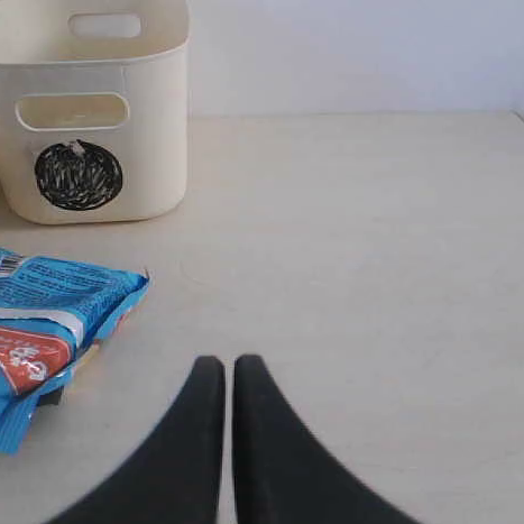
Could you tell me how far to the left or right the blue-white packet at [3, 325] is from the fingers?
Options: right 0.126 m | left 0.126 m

left 0.126 m

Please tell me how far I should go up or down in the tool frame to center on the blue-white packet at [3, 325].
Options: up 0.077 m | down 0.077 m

down 0.077 m

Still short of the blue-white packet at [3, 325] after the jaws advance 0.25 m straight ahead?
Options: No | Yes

No

